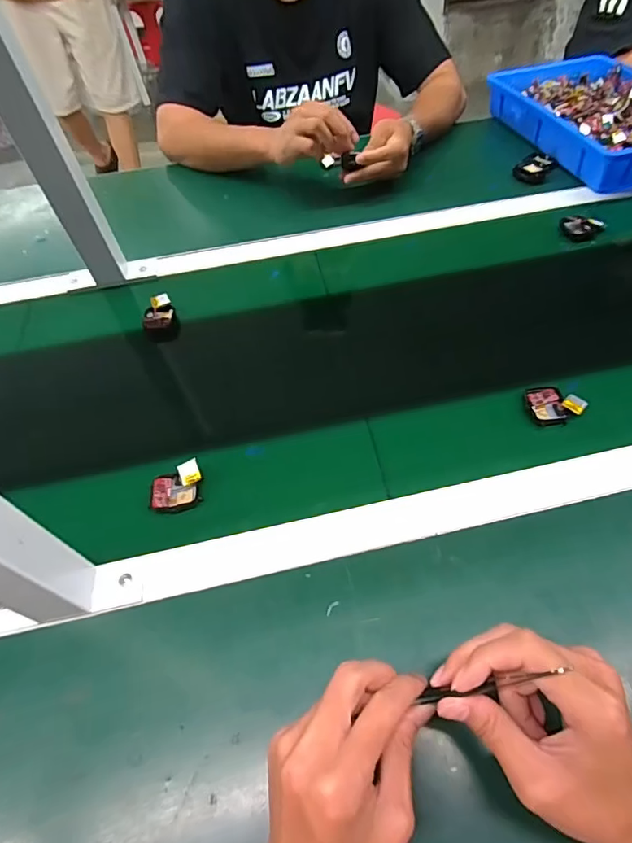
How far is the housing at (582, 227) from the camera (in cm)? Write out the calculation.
Edge pixels: (559, 228), (606, 228)
Actual span ~ 6.7 cm
Apparent span = 606 - 559 = 47 px
Focal length ~ 470 px
Depth = focal length * actual span / apparent span = 470 * 6.7 / 47 = 67.0 cm
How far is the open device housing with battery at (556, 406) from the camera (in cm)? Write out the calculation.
Edge pixels: (524, 409), (587, 402)
Actual span ~ 6.5 cm
Apparent span = sqrt((587 - 524)**2 + (409 - 402)**2) = 63 px
Depth = focal length * actual span / apparent span = 470 * 6.5 / 63 = 48.5 cm
